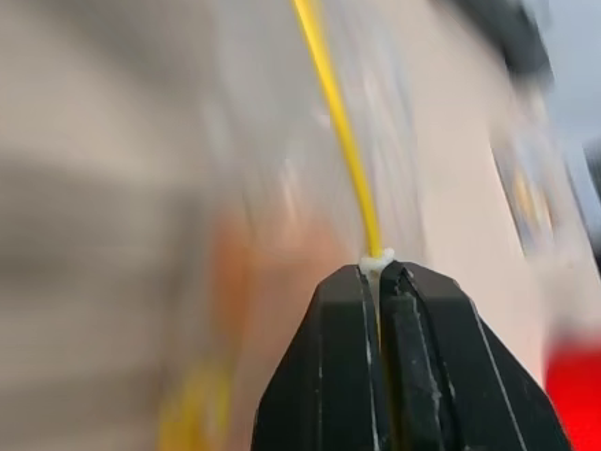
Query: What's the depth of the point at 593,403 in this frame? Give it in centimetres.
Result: 34.8
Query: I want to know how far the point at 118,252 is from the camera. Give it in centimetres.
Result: 16.1
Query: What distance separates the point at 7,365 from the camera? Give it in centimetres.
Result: 13.1
